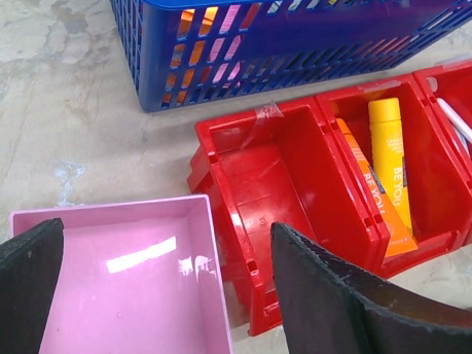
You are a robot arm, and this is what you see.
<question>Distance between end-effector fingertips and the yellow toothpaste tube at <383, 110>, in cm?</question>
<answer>33</answer>
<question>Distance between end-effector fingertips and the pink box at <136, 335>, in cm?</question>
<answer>23</answer>
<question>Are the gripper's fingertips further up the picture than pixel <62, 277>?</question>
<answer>yes</answer>
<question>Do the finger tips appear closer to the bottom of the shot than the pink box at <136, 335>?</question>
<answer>no</answer>
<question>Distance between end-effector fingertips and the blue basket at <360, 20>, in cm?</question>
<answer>28</answer>
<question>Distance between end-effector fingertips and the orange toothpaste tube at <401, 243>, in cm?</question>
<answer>31</answer>
